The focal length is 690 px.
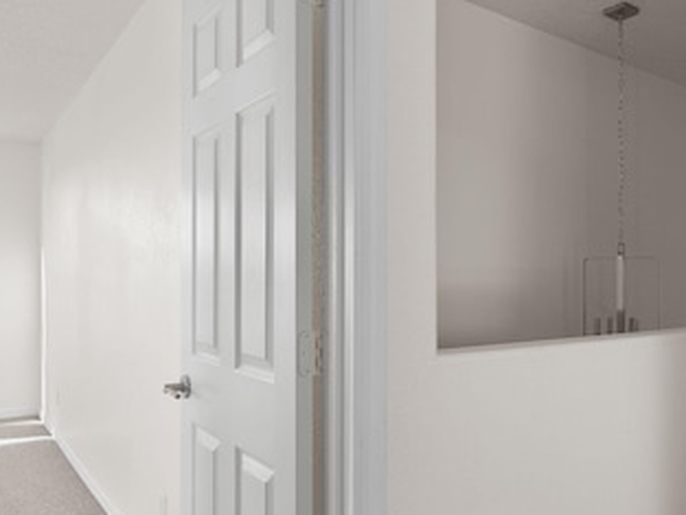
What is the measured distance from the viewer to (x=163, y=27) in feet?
9.64

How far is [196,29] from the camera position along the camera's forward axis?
2.14 metres

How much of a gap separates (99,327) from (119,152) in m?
0.99

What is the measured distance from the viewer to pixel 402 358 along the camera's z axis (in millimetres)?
1386

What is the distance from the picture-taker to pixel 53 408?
19.3ft

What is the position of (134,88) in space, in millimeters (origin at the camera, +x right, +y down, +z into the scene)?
(-903, -763, 3337)

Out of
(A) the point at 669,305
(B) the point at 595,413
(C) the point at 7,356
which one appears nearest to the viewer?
(B) the point at 595,413

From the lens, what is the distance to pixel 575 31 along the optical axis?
3.28 meters

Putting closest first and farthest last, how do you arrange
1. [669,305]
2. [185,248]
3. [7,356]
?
[185,248], [669,305], [7,356]

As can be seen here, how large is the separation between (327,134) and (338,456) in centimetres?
65

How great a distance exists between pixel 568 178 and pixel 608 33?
2.47 ft

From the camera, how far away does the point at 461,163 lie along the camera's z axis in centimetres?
306

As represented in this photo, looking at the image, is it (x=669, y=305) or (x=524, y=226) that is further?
(x=669, y=305)

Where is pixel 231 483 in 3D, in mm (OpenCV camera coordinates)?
(-263, 564, 1802)

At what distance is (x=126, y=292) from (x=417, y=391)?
227 centimetres

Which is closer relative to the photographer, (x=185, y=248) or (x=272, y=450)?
(x=272, y=450)

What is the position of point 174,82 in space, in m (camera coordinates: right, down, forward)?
(-0.60, -0.66, 2.73)

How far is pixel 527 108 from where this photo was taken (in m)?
3.30

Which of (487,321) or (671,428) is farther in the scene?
(487,321)

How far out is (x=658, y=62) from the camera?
363 centimetres

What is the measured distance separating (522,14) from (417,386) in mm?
2337

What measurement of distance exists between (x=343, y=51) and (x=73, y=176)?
396 centimetres

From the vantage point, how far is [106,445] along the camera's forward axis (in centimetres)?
389
